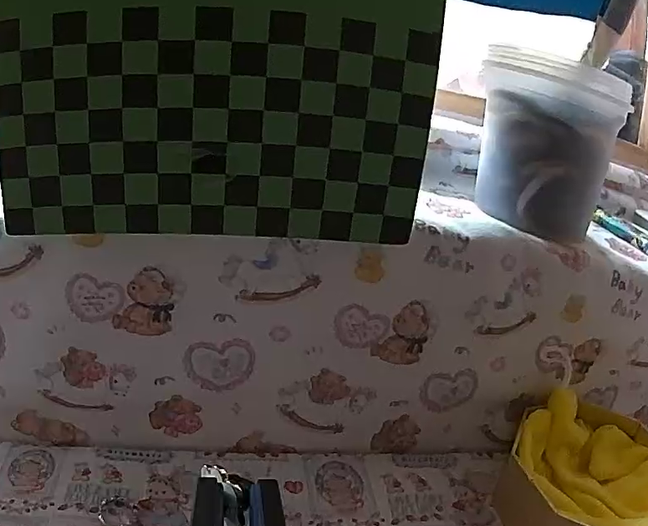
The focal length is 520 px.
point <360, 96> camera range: 19 centimetres.
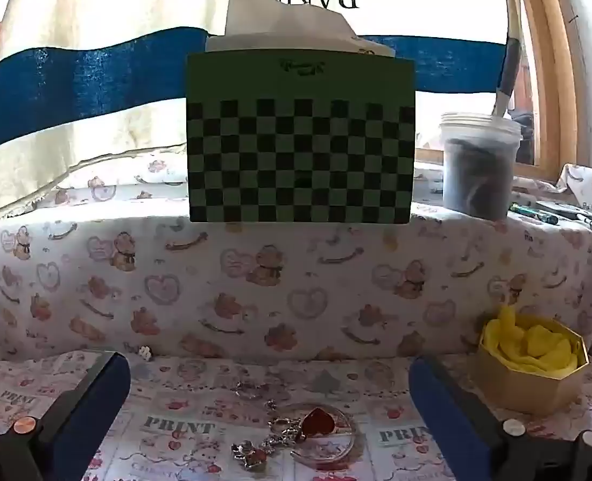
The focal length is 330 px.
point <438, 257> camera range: 28 centimetres.
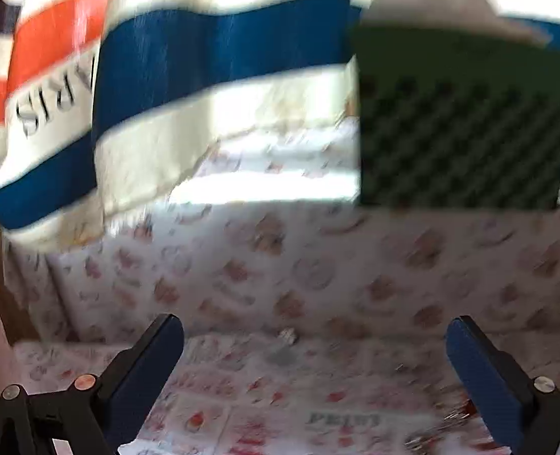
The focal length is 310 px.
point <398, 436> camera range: 17 centimetres.
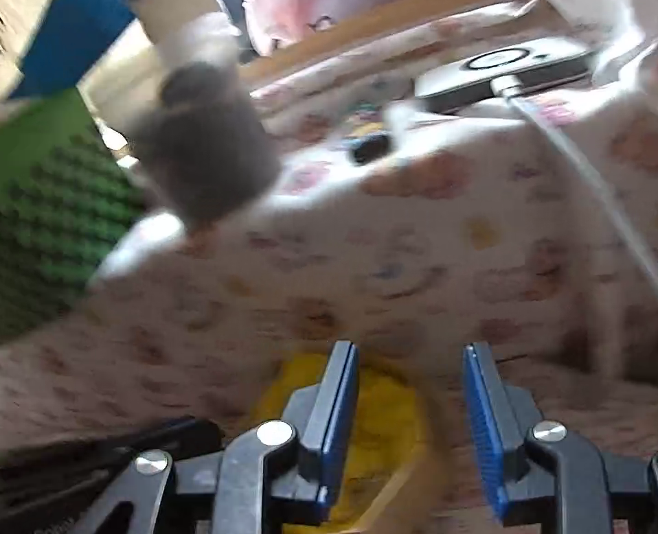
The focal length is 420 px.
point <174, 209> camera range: 24 centimetres.
